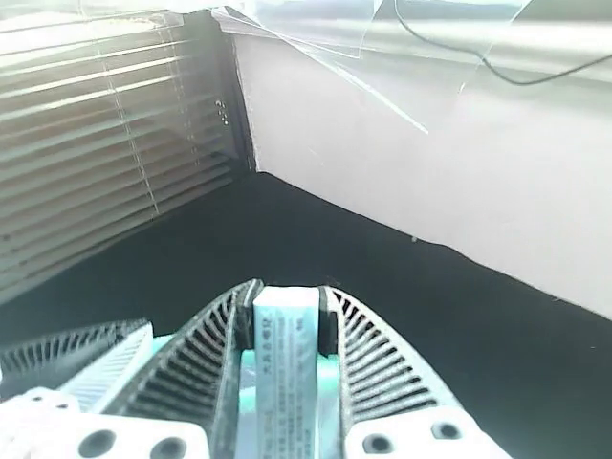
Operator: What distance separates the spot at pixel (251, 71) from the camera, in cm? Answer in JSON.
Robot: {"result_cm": 67.9}
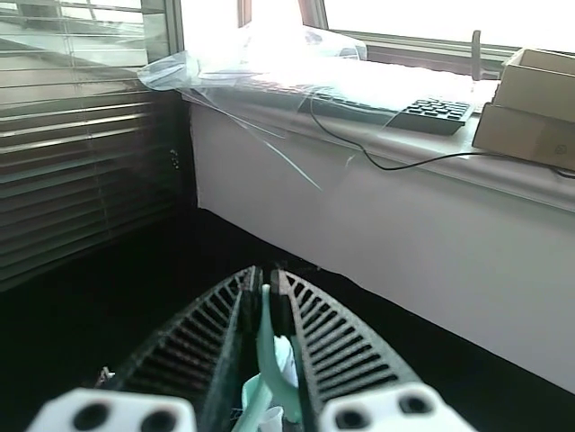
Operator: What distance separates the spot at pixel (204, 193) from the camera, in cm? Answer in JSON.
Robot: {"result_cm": 91.1}
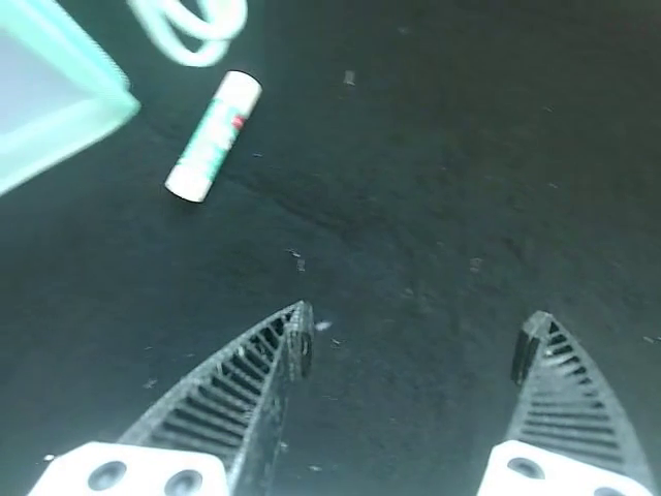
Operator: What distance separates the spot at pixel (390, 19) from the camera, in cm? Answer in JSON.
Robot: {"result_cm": 34.7}
